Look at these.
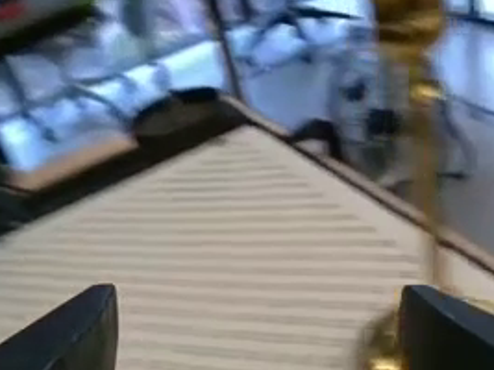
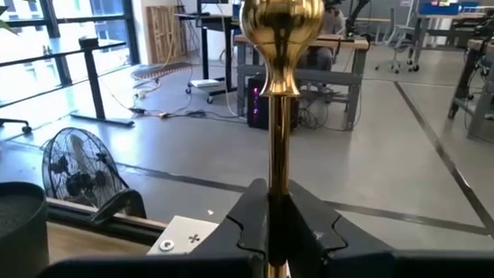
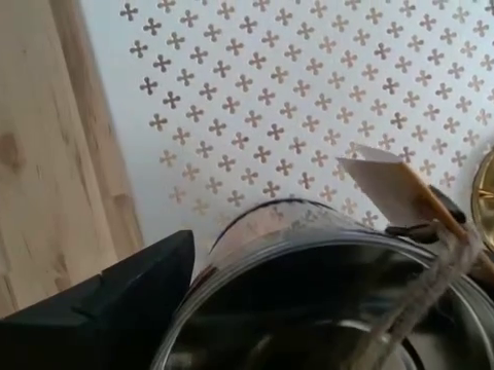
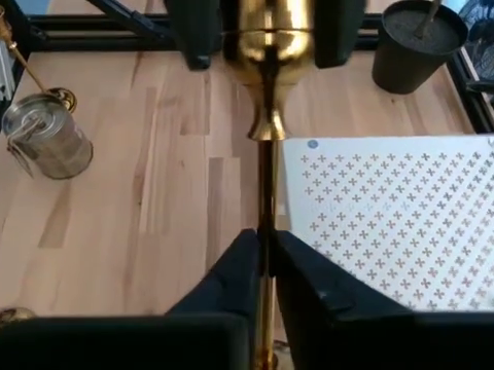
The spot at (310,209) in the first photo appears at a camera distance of 35.1 cm.
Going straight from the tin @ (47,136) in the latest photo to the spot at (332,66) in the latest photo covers 40.1 cm.
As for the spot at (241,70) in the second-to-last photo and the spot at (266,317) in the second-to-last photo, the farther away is the spot at (241,70) in the second-to-last photo.
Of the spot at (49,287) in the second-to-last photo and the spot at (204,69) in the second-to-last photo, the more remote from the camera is the spot at (49,287) in the second-to-last photo.
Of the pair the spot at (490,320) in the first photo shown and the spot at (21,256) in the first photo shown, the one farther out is the spot at (21,256) in the first photo shown.
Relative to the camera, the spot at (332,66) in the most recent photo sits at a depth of 8.5 cm.
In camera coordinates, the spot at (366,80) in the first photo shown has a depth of 181.8 cm.
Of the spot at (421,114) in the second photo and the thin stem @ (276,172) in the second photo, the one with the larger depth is the spot at (421,114) in the second photo.
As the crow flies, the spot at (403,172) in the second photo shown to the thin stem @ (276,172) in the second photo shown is 246.4 cm.
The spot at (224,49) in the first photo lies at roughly 279.9 cm from the camera.
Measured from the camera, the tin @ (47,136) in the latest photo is 39.0 cm away.
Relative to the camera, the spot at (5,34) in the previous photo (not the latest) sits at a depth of 30.5 cm.
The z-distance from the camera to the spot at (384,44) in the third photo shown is 14.4 cm.
